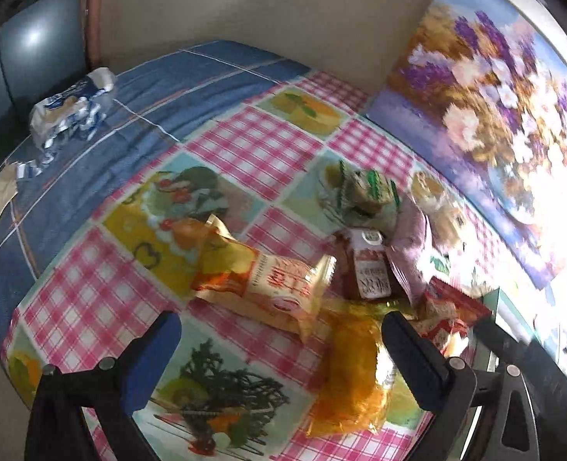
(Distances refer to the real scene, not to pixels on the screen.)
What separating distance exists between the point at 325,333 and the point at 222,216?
5.29 inches

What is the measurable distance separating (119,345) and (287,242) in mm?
168

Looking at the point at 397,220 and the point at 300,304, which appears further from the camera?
the point at 397,220

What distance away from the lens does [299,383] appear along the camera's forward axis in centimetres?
15.3

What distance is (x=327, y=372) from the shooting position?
0.161 meters

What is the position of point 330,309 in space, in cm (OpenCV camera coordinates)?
(3.7, 6.1, 17.6)

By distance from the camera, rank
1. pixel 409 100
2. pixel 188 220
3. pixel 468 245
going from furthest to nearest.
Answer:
1. pixel 409 100
2. pixel 468 245
3. pixel 188 220

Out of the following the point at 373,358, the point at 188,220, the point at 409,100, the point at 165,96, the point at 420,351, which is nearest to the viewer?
the point at 420,351

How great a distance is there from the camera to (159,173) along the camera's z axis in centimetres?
21.7

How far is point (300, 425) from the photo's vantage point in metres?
0.135

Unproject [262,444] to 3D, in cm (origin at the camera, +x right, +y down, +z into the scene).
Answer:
(-1.5, 15.6, 12.1)

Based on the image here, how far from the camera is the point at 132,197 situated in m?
0.197

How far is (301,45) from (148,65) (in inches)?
12.99

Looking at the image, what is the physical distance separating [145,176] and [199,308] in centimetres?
14.7

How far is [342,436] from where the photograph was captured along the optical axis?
0.134m

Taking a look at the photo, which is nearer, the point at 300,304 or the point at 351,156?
the point at 300,304

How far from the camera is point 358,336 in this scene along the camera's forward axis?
0.145 m

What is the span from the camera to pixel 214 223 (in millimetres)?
165

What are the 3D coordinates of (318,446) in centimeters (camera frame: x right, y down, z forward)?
(2.9, 16.7, 12.6)

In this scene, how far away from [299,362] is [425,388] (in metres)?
0.119

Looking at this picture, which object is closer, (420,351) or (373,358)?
(420,351)

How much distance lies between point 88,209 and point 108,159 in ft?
0.232

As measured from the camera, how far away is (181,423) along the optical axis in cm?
11.6
